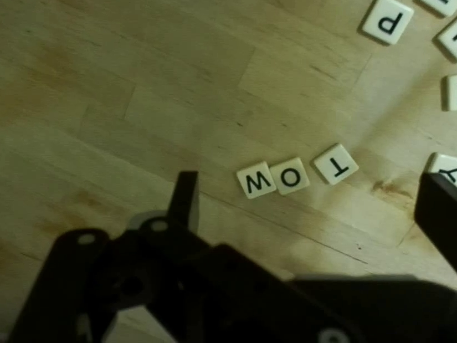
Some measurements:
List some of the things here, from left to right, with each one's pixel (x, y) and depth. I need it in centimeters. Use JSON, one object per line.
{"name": "white letter tile", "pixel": [256, 180], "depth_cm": 23.9}
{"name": "white letter tile", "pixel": [289, 176], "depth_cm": 23.6}
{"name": "white letter tile", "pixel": [336, 164], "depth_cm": 23.0}

